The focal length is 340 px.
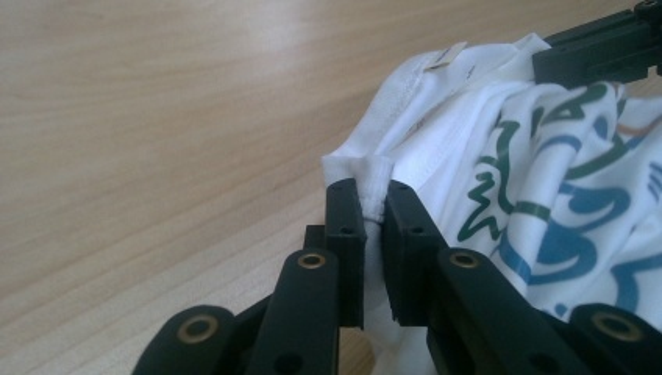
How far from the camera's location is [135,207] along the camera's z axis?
0.496 feet

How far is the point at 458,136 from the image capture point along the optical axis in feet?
0.376

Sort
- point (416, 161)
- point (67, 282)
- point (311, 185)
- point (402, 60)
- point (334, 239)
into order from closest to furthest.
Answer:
point (334, 239)
point (416, 161)
point (67, 282)
point (311, 185)
point (402, 60)

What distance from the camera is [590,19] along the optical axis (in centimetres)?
31.8

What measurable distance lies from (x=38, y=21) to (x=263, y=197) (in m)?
0.179

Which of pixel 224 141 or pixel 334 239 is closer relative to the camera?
pixel 334 239

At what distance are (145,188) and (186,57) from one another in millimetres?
93

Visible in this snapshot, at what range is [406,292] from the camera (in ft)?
0.249

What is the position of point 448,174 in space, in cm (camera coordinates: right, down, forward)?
(4.0, -0.5, 11.5)

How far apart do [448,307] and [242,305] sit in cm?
9.7

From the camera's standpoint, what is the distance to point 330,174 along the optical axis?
4.59 inches

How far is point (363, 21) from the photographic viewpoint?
0.832 feet

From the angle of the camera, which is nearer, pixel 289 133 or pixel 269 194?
pixel 269 194

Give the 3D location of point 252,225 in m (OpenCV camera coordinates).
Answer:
(-0.036, 0.017, 0.156)

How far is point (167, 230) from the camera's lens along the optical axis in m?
0.148

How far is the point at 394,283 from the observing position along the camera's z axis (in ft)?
0.260

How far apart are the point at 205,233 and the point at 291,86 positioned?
0.104 m

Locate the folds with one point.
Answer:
(562, 194)
